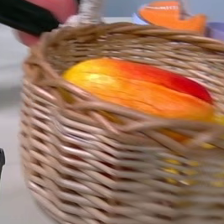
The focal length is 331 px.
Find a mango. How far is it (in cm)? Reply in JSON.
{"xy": [137, 86], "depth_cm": 21.7}
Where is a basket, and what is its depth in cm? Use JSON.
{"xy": [157, 172], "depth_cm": 16.9}
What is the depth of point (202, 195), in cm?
17.5
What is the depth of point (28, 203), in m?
0.238
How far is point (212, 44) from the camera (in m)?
0.292
